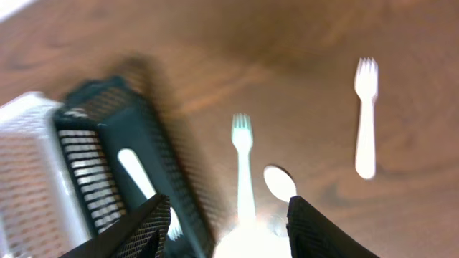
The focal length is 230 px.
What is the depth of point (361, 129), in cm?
32.4
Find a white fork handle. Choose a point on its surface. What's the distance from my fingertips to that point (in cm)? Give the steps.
Where the fingertips would meet: pixel (226, 213), depth ≈ 9.5 cm
White fork handle: pixel (366, 153), depth ≈ 32.1 cm
Ahead = object depth - fingertip depth = 32.1 - 9.5 = 22.6 cm
Right of the fingertips ≈ 19.3 cm
Down from the fingertips ≈ 0.0 cm
Straight-line distance = √(ahead² + right² + down²) = √(22.6² + 19.3² + 0.0²) = 29.7 cm
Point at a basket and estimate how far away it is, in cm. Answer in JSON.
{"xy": [44, 229], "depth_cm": 35.7}
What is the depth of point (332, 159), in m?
0.33
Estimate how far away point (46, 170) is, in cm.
40.0
